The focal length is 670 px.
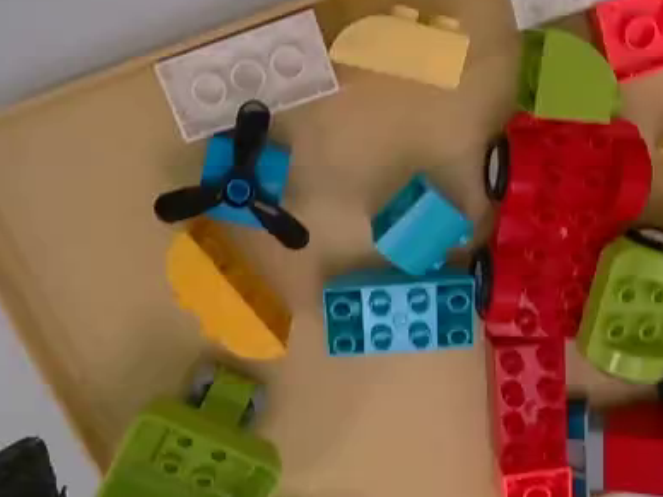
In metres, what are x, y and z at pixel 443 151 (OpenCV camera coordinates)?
(0.047, -0.041, 0.278)

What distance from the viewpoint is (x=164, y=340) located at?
1.018ft

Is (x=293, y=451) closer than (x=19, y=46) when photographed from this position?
No

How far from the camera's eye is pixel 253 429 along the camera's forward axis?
1.052ft

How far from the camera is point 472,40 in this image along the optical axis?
0.262 metres

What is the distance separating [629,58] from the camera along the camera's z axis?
253 mm

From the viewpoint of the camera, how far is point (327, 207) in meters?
0.287

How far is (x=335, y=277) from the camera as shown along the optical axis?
0.963 ft

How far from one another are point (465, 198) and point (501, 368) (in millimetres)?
76

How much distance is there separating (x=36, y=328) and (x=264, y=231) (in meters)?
0.111

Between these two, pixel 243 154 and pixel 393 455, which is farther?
pixel 393 455

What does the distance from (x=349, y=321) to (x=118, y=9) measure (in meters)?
0.156

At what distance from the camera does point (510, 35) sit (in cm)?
26.1

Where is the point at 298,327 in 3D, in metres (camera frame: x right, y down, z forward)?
(-0.015, 0.036, 0.307)

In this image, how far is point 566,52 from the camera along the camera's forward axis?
0.233m

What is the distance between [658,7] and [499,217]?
10.1 cm

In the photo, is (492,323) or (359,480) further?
(359,480)

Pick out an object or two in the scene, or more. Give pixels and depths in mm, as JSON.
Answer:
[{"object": "red car", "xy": [561, 222], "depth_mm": 262}, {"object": "green bin", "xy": [185, 482], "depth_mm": 310}, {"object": "blue brick", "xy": [398, 313], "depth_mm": 282}]
